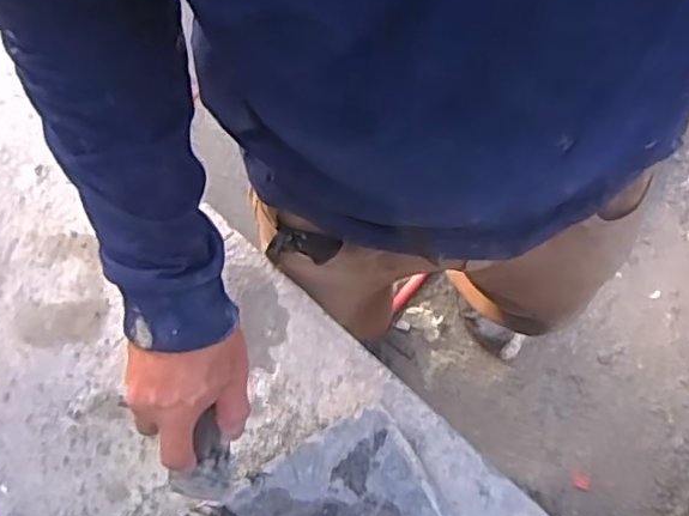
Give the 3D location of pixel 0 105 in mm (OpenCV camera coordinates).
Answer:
(-316, -141, 647)

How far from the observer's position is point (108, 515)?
568 mm

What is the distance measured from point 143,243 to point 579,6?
0.909 feet

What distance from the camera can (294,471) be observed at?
550 mm

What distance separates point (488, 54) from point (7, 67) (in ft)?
1.785

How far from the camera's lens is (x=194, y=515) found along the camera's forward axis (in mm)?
537

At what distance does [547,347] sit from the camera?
1.271 m

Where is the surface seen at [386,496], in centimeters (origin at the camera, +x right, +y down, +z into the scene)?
(3.4, 18.8, 54.4)

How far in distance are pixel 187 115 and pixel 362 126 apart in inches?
5.72

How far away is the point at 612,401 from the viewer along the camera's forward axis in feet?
4.122

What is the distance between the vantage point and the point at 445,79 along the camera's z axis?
0.279 m

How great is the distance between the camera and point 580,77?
0.275 meters

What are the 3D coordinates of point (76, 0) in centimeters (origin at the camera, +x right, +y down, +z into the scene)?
(-13.5, -13.1, 35.3)

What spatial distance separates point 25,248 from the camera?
24.27 inches

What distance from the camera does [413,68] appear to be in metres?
0.274

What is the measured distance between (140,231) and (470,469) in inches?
13.06

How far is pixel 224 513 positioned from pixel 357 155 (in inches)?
12.69

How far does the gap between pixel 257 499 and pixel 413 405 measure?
14.7cm
